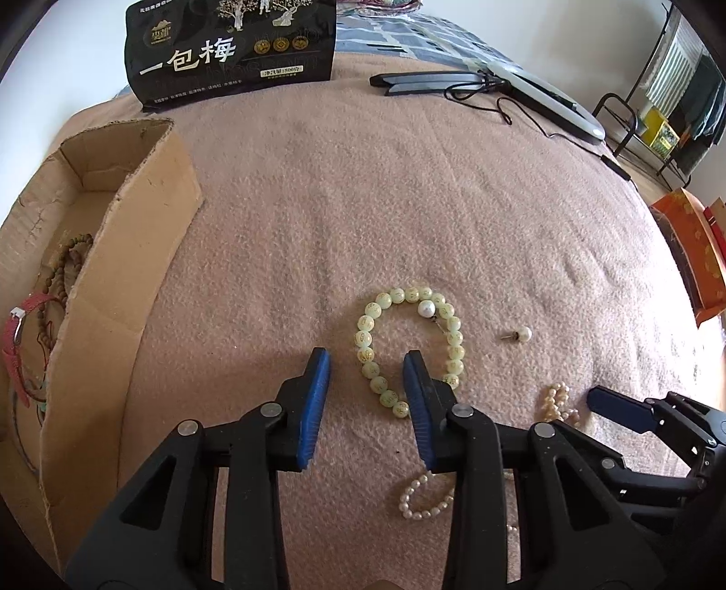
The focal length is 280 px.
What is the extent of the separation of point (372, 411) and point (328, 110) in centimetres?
24.0

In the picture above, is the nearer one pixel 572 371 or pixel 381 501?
pixel 381 501

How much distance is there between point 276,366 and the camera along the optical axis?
0.117 m

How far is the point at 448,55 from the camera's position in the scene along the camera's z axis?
41.0 cm

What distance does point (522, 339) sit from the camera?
13.3cm

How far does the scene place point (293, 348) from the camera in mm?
122

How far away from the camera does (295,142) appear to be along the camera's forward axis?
18.8cm

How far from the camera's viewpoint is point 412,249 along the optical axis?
0.153 metres

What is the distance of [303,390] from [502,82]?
455 mm

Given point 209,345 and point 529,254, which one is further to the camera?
point 529,254

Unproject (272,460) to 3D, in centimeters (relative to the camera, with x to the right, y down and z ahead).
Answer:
(-2.5, 4.7, 6.2)

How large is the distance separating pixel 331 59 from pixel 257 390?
31.3 cm

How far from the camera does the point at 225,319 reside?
0.124 metres

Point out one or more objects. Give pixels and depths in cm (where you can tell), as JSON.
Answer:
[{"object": "black snack bag", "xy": [231, 49]}, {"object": "ring light", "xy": [544, 98]}, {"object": "pale green bead bracelet", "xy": [367, 345]}, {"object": "orange box", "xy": [689, 254]}, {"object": "single pearl earring", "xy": [522, 335], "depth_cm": 13.3}, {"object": "cardboard box", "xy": [135, 236], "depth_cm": 9.3}]

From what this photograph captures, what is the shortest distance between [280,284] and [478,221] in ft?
0.425

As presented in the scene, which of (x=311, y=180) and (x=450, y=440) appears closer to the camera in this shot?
(x=450, y=440)

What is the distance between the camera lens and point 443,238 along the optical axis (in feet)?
0.523

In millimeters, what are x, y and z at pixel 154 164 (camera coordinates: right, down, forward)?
(-96, -55, 92)
